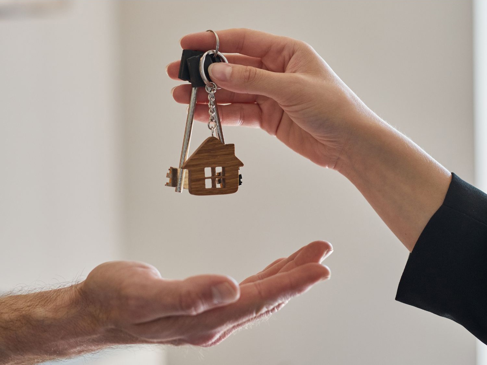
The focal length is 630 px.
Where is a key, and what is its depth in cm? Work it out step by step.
Location: (186, 77)
Edge pixels: (178, 191), (193, 50)
Size in pixels = sqrt((193 - 178)**2 + (191 - 50)**2) = 142 px
Real size ~ 9.7 cm
Depth = focal length * real size / size in pixels = 630 * 9.7 / 142 = 43.0 cm
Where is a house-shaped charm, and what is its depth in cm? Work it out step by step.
Location: (213, 169)
Edge pixels: (201, 194), (224, 144)
Size in pixels = sqrt((224 - 201)**2 + (194 - 144)**2) = 55 px
Real size ~ 3.6 cm
Depth = focal length * real size / size in pixels = 630 * 3.6 / 55 = 41.2 cm
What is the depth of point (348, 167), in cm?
45.7
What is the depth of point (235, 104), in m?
0.496
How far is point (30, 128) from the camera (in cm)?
52.7
